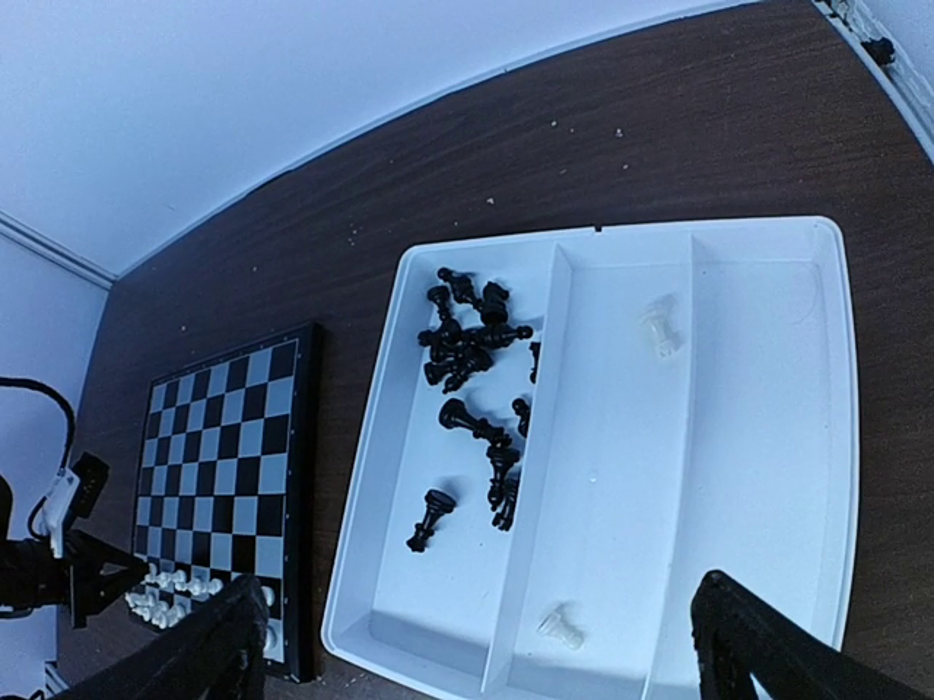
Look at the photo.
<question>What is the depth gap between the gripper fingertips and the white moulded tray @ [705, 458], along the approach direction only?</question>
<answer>129 mm</answer>
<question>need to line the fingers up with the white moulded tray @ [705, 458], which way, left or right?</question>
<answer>Right</answer>
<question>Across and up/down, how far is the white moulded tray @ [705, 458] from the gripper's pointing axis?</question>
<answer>Right by 118 mm, down by 61 mm</answer>
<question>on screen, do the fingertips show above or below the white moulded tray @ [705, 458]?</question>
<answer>Below</answer>
